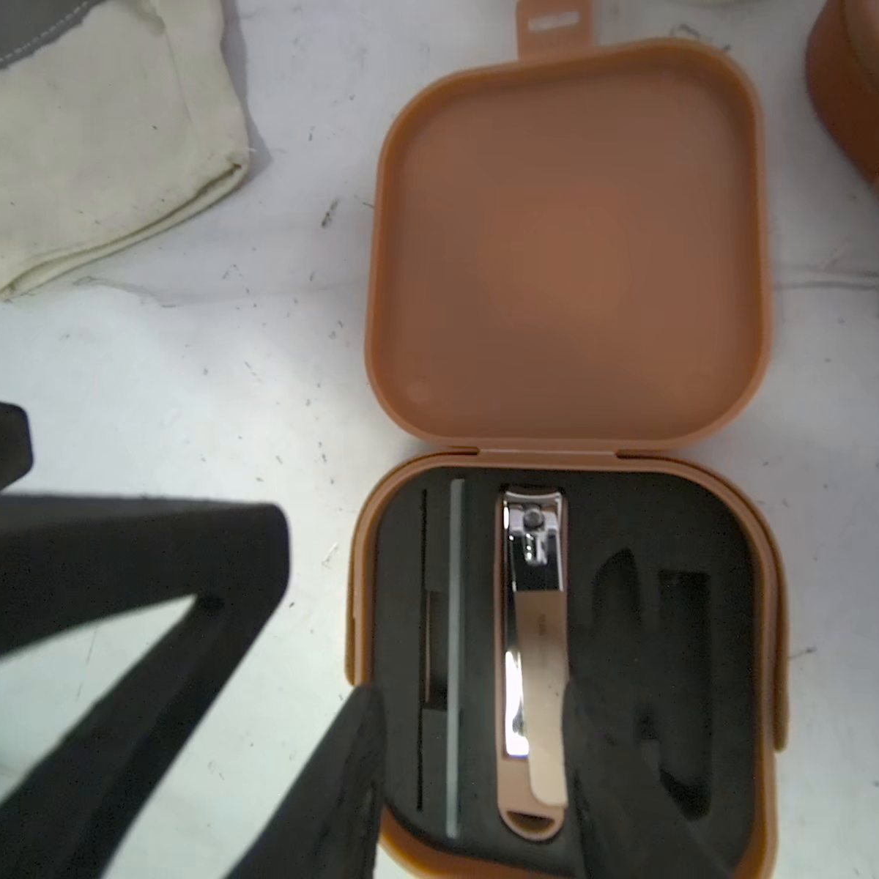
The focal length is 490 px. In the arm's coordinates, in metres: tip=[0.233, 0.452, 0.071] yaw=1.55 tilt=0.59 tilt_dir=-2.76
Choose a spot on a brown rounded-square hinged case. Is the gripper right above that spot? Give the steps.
Brown rounded-square hinged case: at (572, 266)
Going straight down, the gripper lands at: (507, 645)
Error right in the image ≈ 0.017 m
Error up in the image ≈ 0.097 m
Image right, in the arm's axes = (cos(yaw), sin(yaw)) = (cos(1.55), sin(1.55)) = (0.021, 1.000)
Image up, in the arm's axes = (-sin(yaw), cos(yaw)) = (-1.000, 0.021)
Move = error right × image right + error up × image up = 0.017 × (0.021, 1.000) + 0.097 × (-1.000, 0.021) = (-0.097, 0.019) m
Target = tip + move = (0.233, 0.452) + (-0.097, 0.019) = (0.136, 0.471) m
Length of the move = √((-0.097)² + 0.019²) = 0.099 m
Lined up (within 0.02 m)? 0.099 ≥ 0.02, so no
